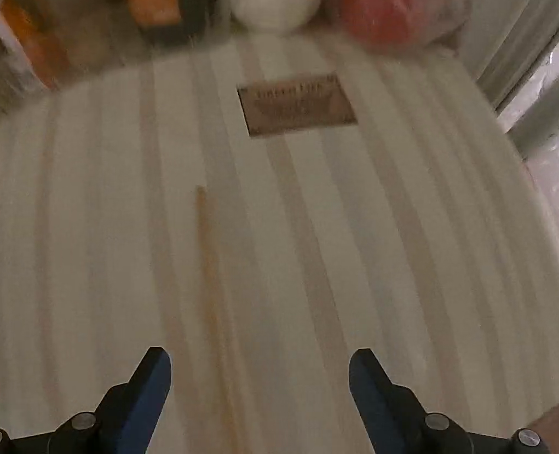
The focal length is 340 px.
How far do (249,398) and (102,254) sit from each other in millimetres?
115

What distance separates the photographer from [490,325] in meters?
0.177

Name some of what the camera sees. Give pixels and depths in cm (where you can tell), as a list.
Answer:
- light chopstick (224, 361): 16.0 cm
- brown label (298, 106): 22.0 cm
- curtain (552, 32)

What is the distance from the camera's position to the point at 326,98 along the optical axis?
225mm

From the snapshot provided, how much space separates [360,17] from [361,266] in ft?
0.566

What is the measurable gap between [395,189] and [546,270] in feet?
0.457

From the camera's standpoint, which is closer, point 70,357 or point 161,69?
point 70,357

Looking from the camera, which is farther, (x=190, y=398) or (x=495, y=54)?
(x=495, y=54)

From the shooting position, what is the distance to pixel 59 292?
165 mm

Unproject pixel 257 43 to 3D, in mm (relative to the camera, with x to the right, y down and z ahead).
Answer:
(-16, -147, 241)

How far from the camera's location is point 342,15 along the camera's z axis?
0.211 m

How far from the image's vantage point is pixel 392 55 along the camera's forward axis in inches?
9.07

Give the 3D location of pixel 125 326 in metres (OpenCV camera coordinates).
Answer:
(-0.082, 0.052, 0.162)

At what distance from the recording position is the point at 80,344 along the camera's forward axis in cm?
15.6

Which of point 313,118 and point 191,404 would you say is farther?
point 313,118

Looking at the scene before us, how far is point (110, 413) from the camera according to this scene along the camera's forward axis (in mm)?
65

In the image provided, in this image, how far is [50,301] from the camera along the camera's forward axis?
16.2 centimetres

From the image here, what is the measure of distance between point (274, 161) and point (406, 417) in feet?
0.535
